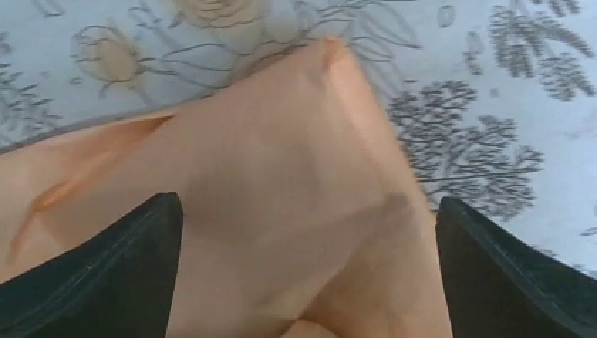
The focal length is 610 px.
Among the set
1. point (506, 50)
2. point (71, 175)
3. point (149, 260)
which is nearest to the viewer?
point (149, 260)

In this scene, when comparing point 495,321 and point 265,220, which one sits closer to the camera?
point 495,321

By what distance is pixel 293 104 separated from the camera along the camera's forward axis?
15.1 centimetres

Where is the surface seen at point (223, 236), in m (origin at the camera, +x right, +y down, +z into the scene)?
(-0.020, 0.018, 0.170)

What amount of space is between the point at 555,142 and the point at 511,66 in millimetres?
25

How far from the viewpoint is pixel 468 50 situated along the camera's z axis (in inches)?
6.01

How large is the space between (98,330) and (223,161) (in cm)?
7.2

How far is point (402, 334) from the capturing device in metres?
0.17

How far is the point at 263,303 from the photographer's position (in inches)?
6.93

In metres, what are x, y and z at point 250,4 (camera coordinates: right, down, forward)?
(-0.012, -0.043, 0.157)

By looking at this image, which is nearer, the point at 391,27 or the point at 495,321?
the point at 495,321

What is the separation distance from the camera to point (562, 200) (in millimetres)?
167

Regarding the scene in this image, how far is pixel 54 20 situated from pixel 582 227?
158 mm

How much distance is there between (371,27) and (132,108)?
7.3 cm

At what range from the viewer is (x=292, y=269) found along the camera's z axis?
170mm

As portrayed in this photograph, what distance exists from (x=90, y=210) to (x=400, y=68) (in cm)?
9.8

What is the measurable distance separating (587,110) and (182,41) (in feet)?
0.36

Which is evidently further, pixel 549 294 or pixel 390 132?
pixel 390 132

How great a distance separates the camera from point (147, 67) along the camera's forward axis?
0.17 meters

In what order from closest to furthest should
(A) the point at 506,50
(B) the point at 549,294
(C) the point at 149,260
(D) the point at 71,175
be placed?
(B) the point at 549,294, (C) the point at 149,260, (A) the point at 506,50, (D) the point at 71,175

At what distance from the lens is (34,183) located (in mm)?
186

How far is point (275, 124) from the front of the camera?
154 mm

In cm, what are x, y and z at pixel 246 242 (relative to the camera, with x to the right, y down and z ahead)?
(-1.4, 2.0, 16.9)
